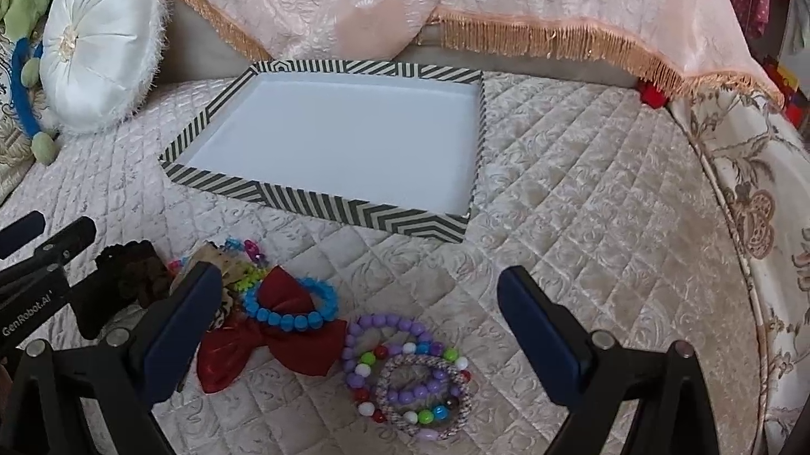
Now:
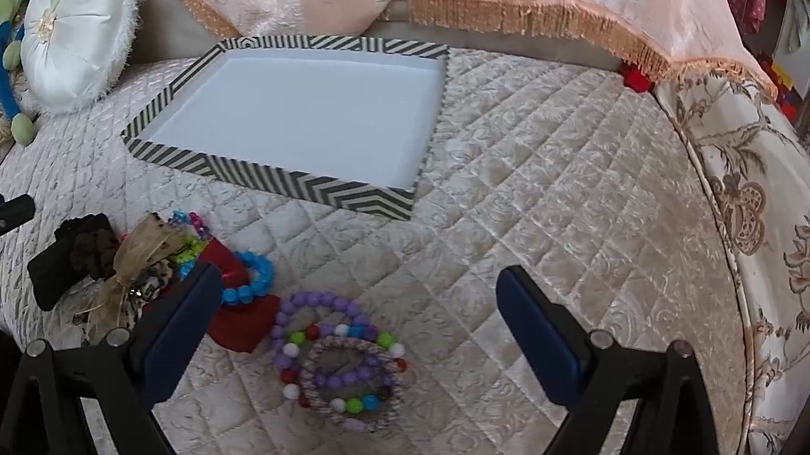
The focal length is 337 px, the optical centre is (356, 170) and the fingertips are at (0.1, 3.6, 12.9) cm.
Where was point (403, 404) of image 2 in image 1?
[470, 411]
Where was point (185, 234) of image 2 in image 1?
[240, 262]
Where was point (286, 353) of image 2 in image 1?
[358, 373]
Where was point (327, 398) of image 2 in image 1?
[401, 412]
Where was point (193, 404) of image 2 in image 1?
[263, 429]
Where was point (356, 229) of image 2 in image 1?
[412, 253]
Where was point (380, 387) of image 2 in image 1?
[448, 398]
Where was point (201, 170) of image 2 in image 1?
[250, 197]
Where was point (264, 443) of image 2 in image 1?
out of view
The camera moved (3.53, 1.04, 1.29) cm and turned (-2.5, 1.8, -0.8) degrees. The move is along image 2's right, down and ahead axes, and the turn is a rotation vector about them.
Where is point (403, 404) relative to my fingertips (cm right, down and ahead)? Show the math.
In image 1: (470, 411)
Lens distortion: too large to triangulate
Depth by eye ≈ 15.6 cm
Right of the camera ≈ 2.7 cm
Down from the camera ≈ 13.3 cm
From the fingertips = (right, down, depth) - fingertips = (2.7, 13.3, 15.6) - (0.1, 3.6, 12.9) = (2.6, 9.7, 2.7) cm
Between the fingers? no
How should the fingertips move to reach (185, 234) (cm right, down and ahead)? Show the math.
In image 1: (240, 262)
Lens distortion: too large to triangulate
Depth by eye ≈ 24.6 cm
Right of the camera ≈ -14.0 cm
Down from the camera ≈ 5.3 cm
From the fingertips = (right, down, depth) - fingertips = (-14.0, 5.3, 24.6) - (0.1, 3.6, 12.9) = (-14.1, 1.7, 11.7) cm
Between the fingers? no
